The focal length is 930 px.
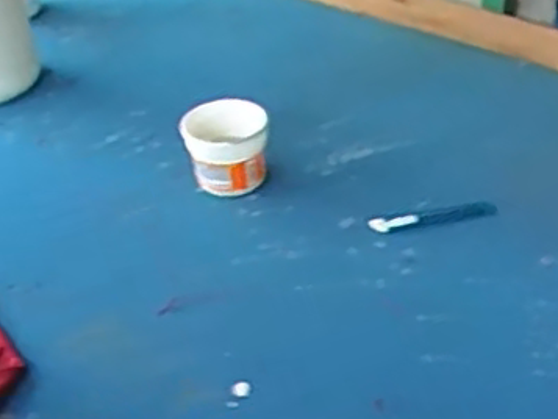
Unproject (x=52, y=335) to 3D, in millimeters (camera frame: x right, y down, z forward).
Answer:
(-218, 121, 900)

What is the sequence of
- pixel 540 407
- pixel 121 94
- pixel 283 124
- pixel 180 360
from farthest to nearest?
pixel 121 94 > pixel 283 124 > pixel 180 360 > pixel 540 407

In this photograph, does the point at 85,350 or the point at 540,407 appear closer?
the point at 540,407

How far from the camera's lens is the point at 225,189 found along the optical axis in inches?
40.72

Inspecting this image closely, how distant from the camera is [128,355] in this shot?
87.0 centimetres

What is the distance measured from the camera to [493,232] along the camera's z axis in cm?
97.1

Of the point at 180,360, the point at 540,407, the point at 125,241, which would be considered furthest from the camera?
the point at 125,241

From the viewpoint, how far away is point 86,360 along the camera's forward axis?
34.33 inches

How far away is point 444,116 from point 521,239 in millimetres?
252

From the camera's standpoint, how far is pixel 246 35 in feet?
4.516

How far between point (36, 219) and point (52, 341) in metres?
0.236

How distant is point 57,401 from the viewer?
82.9cm

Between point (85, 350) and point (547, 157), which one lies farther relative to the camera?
point (547, 157)

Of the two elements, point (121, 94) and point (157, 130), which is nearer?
point (157, 130)

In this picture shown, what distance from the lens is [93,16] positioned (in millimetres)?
1502

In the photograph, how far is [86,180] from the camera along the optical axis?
112.4 centimetres

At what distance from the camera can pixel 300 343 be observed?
0.848 metres

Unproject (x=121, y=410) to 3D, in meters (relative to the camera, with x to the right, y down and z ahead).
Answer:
(-0.138, 0.175, 0.810)

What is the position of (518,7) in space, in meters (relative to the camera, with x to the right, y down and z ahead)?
(0.384, -0.325, 1.498)

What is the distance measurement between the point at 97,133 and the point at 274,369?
0.491 metres

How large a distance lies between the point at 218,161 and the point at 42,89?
365mm

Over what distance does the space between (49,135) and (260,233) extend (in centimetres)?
35.2

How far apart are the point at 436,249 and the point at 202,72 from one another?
1.600 ft
